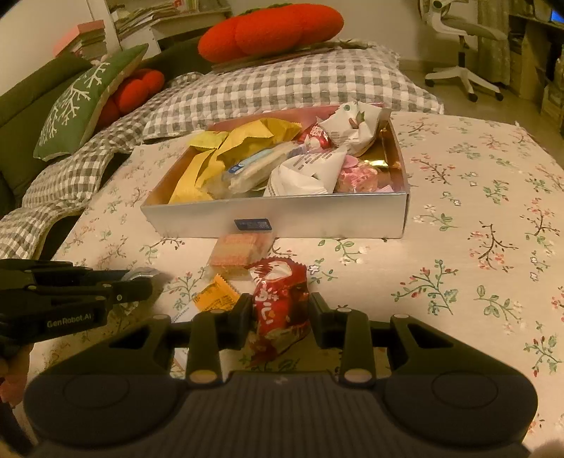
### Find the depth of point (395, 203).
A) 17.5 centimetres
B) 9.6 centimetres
A

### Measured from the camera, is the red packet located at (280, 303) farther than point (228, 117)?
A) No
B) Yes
A

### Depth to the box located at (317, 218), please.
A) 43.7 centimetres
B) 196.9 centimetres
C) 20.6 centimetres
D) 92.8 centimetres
C

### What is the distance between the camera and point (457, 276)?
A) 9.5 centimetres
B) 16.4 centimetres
B

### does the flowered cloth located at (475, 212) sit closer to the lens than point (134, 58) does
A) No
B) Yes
B

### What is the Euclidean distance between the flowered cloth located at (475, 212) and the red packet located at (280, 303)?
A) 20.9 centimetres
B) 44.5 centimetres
A

